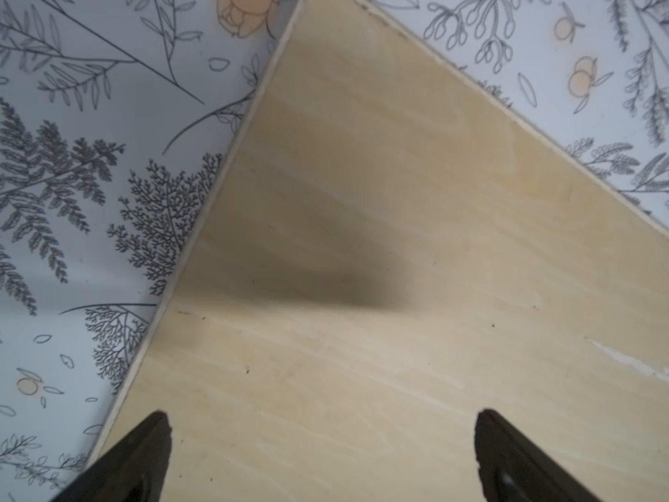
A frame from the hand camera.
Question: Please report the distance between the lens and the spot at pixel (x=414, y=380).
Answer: 14.8 centimetres

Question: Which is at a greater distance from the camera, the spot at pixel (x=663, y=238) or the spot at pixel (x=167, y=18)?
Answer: The spot at pixel (x=663, y=238)

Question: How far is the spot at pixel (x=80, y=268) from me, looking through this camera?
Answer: 11.6 centimetres

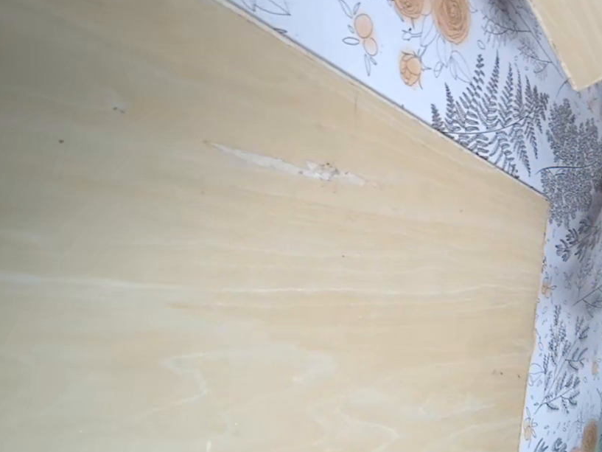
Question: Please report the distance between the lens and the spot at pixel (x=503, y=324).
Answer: 33.1 centimetres

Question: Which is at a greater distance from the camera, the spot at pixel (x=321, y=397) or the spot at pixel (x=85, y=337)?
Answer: The spot at pixel (x=321, y=397)

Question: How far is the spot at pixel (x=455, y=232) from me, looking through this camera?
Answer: 29.5 centimetres

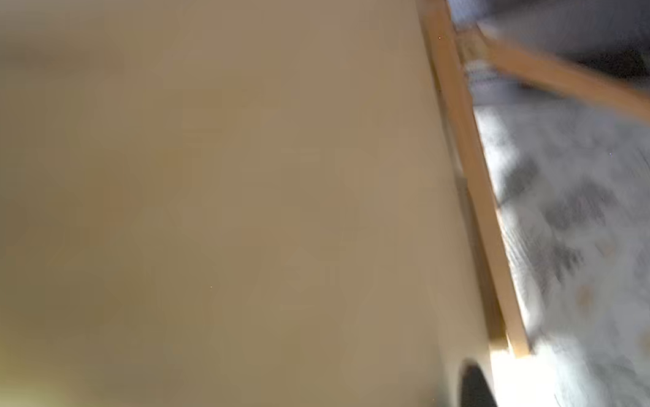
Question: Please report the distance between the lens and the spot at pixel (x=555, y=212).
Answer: 36.7 centimetres

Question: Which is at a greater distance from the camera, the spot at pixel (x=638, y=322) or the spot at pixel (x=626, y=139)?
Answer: The spot at pixel (x=626, y=139)

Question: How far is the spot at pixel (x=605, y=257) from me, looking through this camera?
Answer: 30.5 centimetres

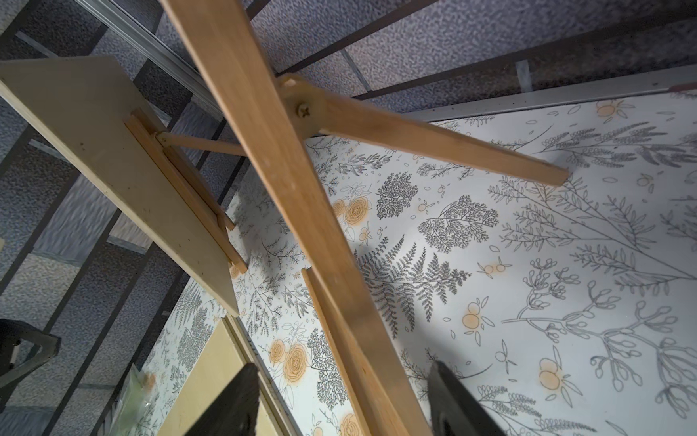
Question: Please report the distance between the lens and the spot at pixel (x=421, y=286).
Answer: 26.1 centimetres

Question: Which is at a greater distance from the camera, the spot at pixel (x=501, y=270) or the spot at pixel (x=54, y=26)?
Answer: The spot at pixel (x=54, y=26)

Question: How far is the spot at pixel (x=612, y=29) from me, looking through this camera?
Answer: 23.2 centimetres

